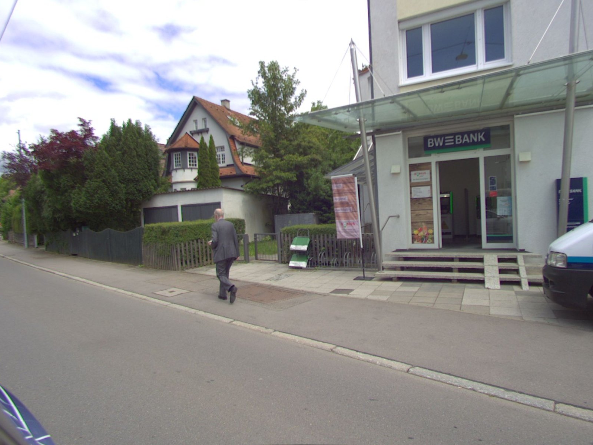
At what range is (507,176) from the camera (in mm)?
9912

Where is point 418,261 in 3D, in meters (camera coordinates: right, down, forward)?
(2.69, 0.82, 8.02)

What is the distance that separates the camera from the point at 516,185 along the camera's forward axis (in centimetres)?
975

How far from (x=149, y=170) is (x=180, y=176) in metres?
9.85

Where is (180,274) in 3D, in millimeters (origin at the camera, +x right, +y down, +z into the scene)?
(-3102, 1365, 10031)

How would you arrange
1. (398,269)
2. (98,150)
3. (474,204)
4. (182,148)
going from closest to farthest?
(398,269) < (474,204) < (98,150) < (182,148)

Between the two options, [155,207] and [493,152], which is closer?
[493,152]

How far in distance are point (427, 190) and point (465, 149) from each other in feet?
4.24

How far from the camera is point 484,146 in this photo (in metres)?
8.61

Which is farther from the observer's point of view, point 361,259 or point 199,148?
point 199,148

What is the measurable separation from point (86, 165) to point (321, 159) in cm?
1066

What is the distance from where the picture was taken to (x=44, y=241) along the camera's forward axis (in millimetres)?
26168

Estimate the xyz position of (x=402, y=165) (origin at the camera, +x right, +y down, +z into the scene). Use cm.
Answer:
(264, -137, 909)

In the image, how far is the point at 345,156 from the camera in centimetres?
2324

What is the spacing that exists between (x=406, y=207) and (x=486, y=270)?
7.50 ft

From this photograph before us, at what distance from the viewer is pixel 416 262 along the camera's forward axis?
317 inches

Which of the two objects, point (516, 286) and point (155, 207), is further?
point (155, 207)

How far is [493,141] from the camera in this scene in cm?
858

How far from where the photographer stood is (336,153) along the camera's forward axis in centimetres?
2293

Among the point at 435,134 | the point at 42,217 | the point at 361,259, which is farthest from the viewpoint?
the point at 42,217

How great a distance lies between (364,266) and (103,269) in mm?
8611

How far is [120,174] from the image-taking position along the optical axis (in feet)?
55.7

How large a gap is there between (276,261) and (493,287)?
20.4ft
